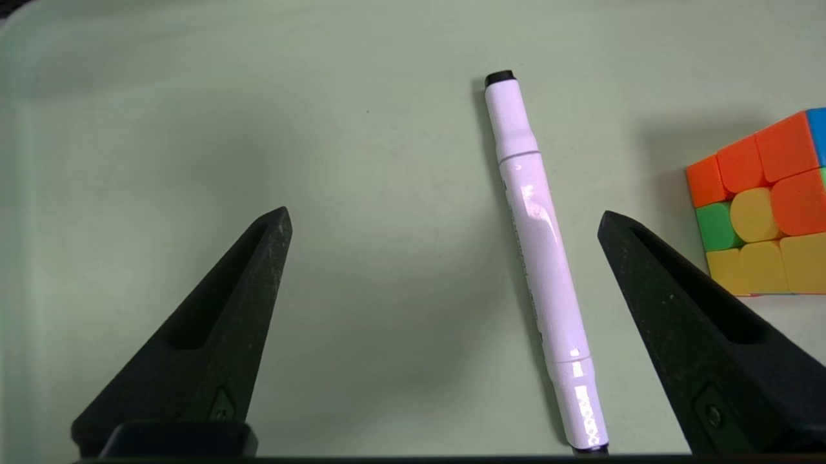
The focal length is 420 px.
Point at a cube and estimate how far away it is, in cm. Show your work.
Position in the image: (768, 199)
Endpoints: (756, 132), (756, 294)
Apparent span = 294 - 132 = 162 px
Actual span ≈ 5.7 cm
Distance from the camera = focal length × actual span / apparent span = 420 × 5.7 / 162 = 14.8 cm
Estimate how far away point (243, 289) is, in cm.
8.8
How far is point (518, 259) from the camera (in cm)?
17.2
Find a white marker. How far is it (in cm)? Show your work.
Position in the image: (539, 257)
Endpoints: (525, 267), (566, 257)
Apparent span = √((566 - 525)² + (267 - 257)²) = 42 px
Actual span ≈ 1.6 cm
Distance from the camera = focal length × actual span / apparent span = 420 × 1.6 / 42 = 16.0 cm
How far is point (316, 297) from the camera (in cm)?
17.1
